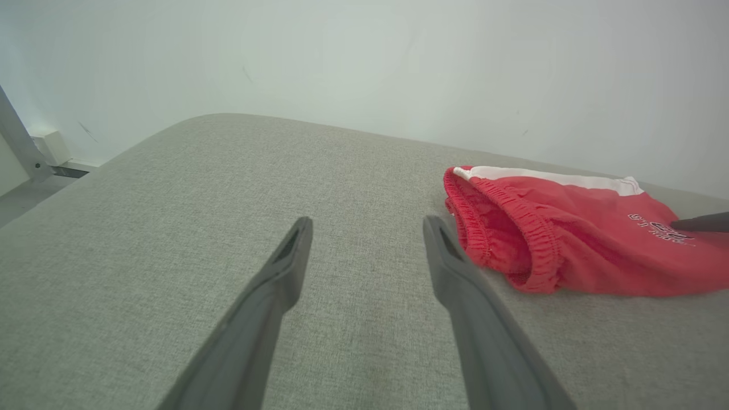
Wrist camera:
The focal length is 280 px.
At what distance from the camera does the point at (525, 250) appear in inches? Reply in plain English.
It's 7.9 inches away.
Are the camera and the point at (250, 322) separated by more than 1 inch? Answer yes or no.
yes
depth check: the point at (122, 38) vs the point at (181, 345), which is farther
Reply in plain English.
The point at (122, 38) is farther.
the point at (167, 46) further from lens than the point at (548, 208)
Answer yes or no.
yes
